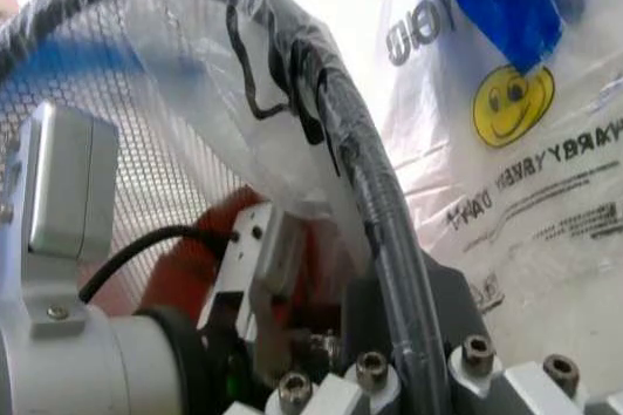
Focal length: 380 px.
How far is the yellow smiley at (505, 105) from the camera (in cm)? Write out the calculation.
True size ≈ 9.1 cm
Edges: (479, 132), (544, 67)
Size in the image = sqrt((544 - 479)^2 + (132 - 67)^2) = 92 px
Distance from the camera = focal length * true size / size in the image = 380 * 9.1 / 92 = 37.6 cm
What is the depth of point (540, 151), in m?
0.406
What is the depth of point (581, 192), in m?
0.402
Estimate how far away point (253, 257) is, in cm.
21.8
